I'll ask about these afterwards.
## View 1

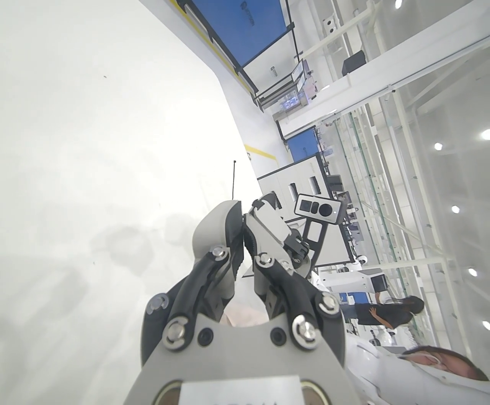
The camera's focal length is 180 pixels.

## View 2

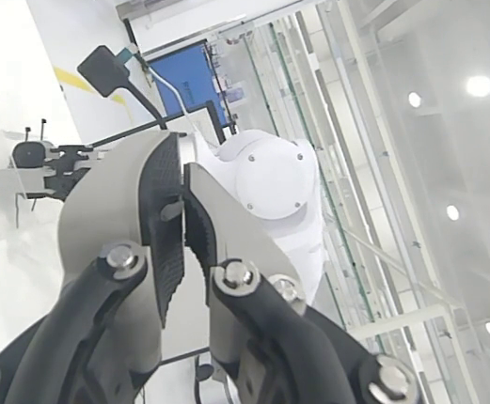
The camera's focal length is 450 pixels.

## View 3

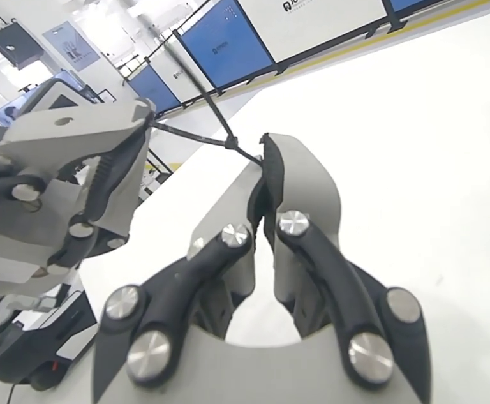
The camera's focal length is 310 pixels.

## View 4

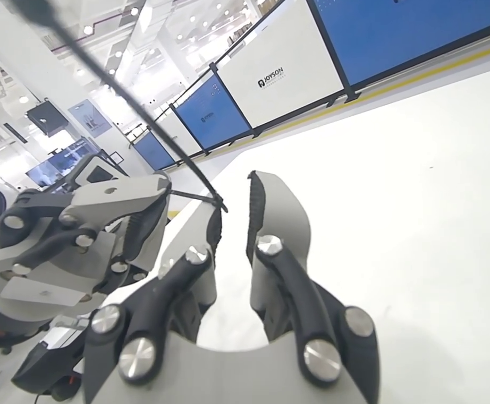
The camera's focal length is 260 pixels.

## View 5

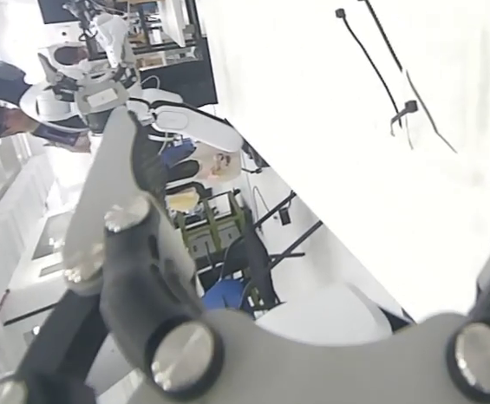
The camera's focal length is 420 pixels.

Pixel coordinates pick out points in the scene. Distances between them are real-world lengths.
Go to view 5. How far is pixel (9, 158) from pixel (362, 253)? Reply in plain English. My estimate is 7.08 metres.
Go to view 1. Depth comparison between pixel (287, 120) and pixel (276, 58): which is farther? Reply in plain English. Pixel (287, 120).
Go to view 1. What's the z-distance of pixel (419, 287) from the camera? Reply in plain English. Somewhere near 3.96 metres.
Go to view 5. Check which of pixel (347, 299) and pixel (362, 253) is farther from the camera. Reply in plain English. Pixel (347, 299) is farther.
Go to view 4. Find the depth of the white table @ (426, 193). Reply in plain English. About 0.25 metres.
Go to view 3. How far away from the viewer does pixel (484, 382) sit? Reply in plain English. Close to 0.14 metres.
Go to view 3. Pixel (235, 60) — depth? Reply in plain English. Maybe 3.15 metres.
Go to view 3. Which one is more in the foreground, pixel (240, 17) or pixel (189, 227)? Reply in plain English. Closer: pixel (189, 227)
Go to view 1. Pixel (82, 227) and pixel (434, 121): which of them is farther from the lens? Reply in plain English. Pixel (434, 121), it's more distant.
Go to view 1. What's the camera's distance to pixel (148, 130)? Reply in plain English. 0.26 metres.
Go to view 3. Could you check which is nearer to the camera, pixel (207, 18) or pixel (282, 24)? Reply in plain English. I'd say pixel (282, 24).
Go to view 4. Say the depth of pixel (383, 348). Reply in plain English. About 0.17 metres.
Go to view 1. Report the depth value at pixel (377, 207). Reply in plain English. 4.28 metres.
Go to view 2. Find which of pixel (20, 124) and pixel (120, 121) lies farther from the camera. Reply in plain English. Pixel (120, 121) is the more distant one.
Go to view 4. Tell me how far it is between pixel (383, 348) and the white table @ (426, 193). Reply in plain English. Estimated: 0.16 metres.
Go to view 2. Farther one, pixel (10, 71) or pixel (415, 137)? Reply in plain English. Pixel (415, 137) is the farther one.
